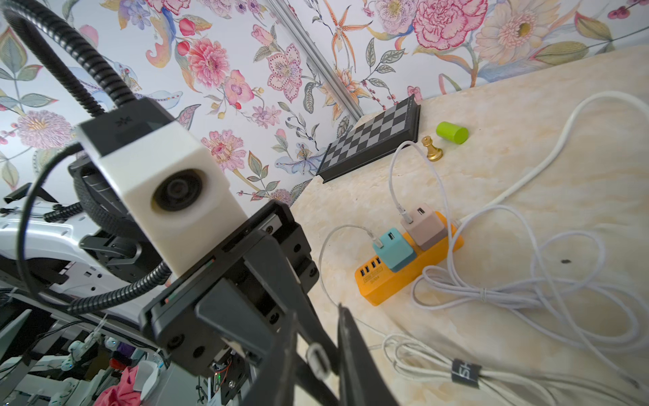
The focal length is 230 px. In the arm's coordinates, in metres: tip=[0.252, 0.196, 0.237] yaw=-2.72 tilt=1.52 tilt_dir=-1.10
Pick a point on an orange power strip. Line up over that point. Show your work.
Orange power strip: pixel (411, 278)
Spot straight below the gripper: (325, 329)
Error right in the picture ~ -0.006 m (measured in the arm's xy plane; from this camera angle, the point appears right of the landing spot)
Error up in the picture ~ 0.166 m
Picture right, in the arm's axes = (cos(yaw), sin(yaw)) = (cos(-2.72), sin(-2.72)) = (-0.912, -0.409)
Picture up, in the arm's axes = (-sin(yaw), cos(yaw)) = (0.409, -0.912)
Move = error right * picture right + error up * picture up = -0.006 * (-0.912, -0.409) + 0.166 * (0.409, -0.912) = (0.073, -0.149) m
Goal = tip + move = (0.252, 0.196) + (0.073, -0.149) = (0.325, 0.047) m
Length of the move = sqrt(0.073**2 + (-0.149)**2) = 0.166 m
Lined up before the move (within 0.02 m)? 0.166 >= 0.02, so no
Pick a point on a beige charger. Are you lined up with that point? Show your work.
Beige charger: pixel (423, 229)
Spot straight below the gripper: (325, 329)
Error right in the picture ~ 0.045 m
Error up in the picture ~ 0.173 m
Picture right, in the arm's axes = (cos(yaw), sin(yaw)) = (cos(-2.72), sin(-2.72)) = (-0.912, -0.409)
Picture up, in the arm's axes = (-sin(yaw), cos(yaw)) = (0.409, -0.912)
Move = error right * picture right + error up * picture up = 0.045 * (-0.912, -0.409) + 0.173 * (0.409, -0.912) = (0.030, -0.176) m
Goal = tip + move = (0.252, 0.196) + (0.030, -0.176) = (0.282, 0.020) m
Length of the move = sqrt(0.030**2 + (-0.176)**2) = 0.179 m
Lined up (within 0.02 m)? 0.179 >= 0.02, so no
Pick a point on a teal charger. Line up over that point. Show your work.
Teal charger: pixel (392, 251)
Spot straight below the gripper: (325, 329)
Error right in the picture ~ -0.001 m
Error up in the picture ~ 0.166 m
Picture right, in the arm's axes = (cos(yaw), sin(yaw)) = (cos(-2.72), sin(-2.72)) = (-0.912, -0.409)
Picture up, in the arm's axes = (-sin(yaw), cos(yaw)) = (0.409, -0.912)
Move = error right * picture right + error up * picture up = -0.001 * (-0.912, -0.409) + 0.166 * (0.409, -0.912) = (0.069, -0.151) m
Goal = tip + move = (0.252, 0.196) + (0.069, -0.151) = (0.321, 0.045) m
Length of the move = sqrt(0.069**2 + (-0.151)**2) = 0.166 m
Lined up before the move (within 0.02 m)? 0.166 >= 0.02, so no
